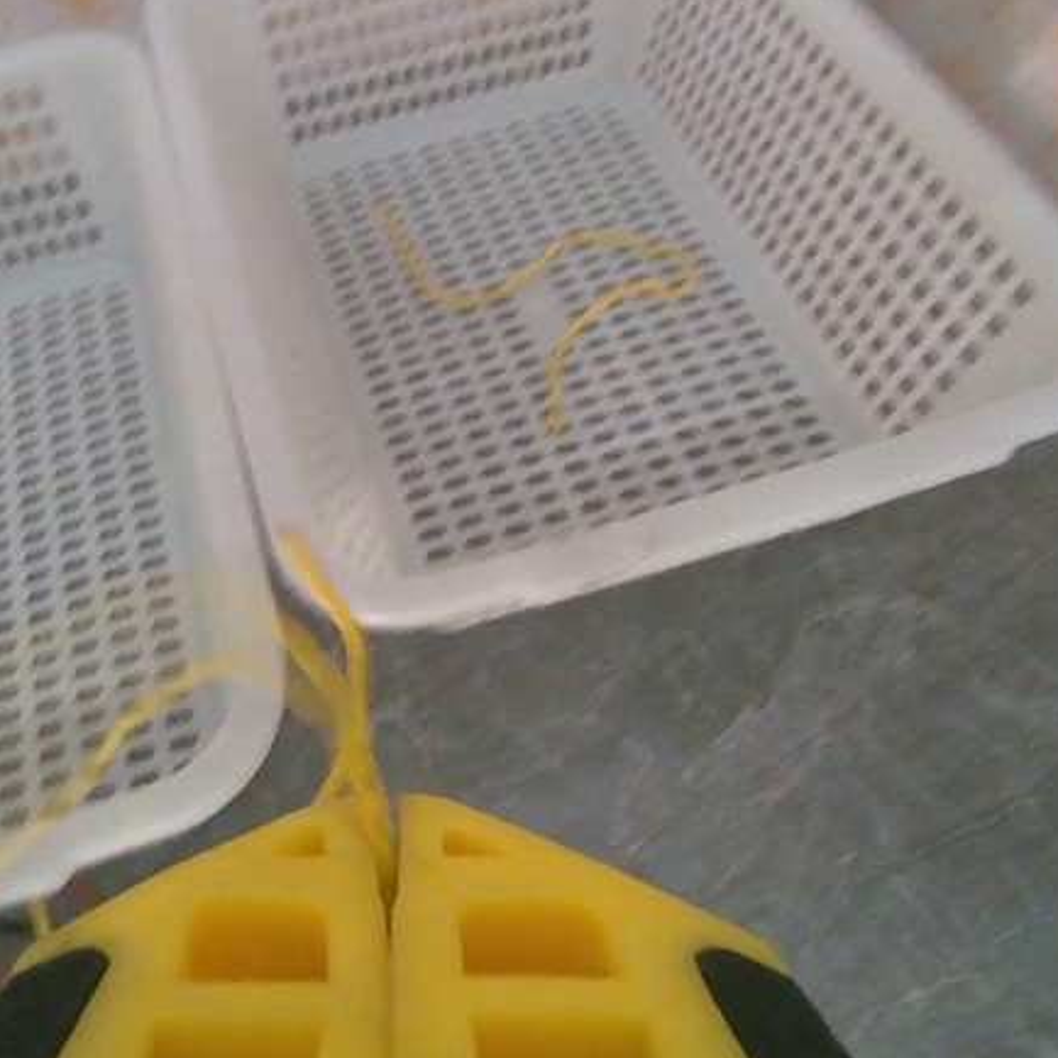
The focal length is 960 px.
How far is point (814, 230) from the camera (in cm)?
38.9
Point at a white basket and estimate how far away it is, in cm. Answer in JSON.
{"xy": [531, 76], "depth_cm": 49.9}
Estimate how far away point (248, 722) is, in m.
0.240
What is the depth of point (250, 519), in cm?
27.1
